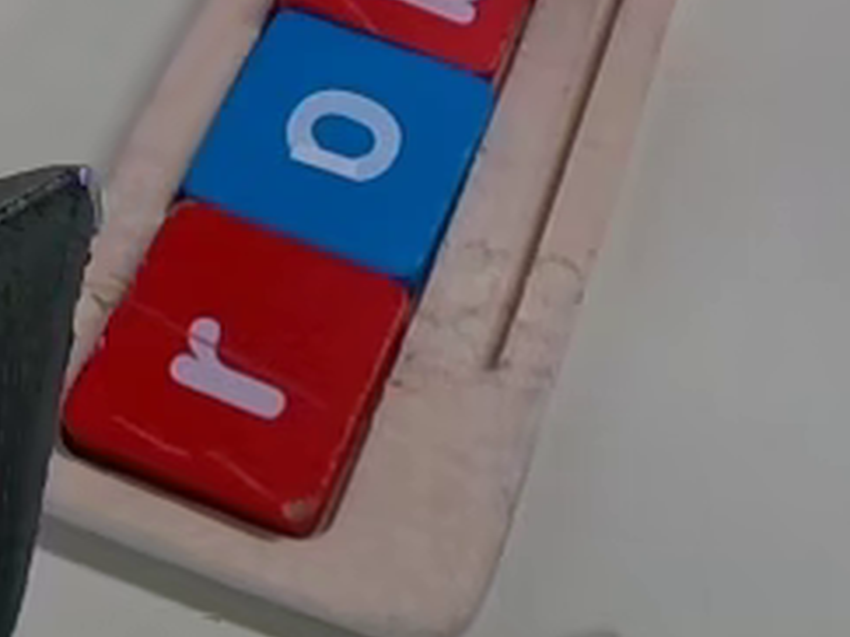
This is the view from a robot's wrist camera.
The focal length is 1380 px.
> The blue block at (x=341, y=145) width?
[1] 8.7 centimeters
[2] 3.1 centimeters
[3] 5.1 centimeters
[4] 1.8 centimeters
[2] 3.1 centimeters
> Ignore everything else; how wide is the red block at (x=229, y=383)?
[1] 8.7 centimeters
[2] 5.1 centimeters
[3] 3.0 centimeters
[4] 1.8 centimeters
[3] 3.0 centimeters
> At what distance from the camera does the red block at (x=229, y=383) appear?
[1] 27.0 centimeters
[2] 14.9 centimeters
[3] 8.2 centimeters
[2] 14.9 centimeters
